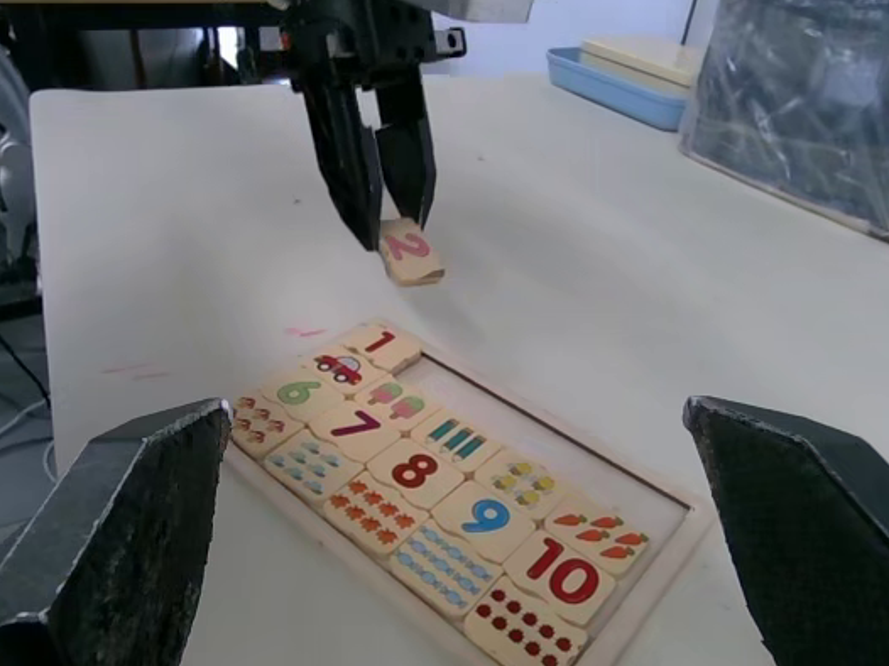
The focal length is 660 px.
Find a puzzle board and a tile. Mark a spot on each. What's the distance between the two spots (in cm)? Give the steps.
Puzzle board: pixel (509, 534), depth ≈ 25.2 cm
Tile: pixel (469, 513), depth ≈ 25.9 cm
Offset in the image plane ≈ 1.6 cm
Depth offset = 25.9 - 25.2 = 0.7 cm
Straight-line distance = √(offset in the image plane² + depth offset²) = √(1.6² + 0.7²) = 1.7 cm
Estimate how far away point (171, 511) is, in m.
0.08
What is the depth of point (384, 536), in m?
0.25
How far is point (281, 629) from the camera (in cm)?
21.9
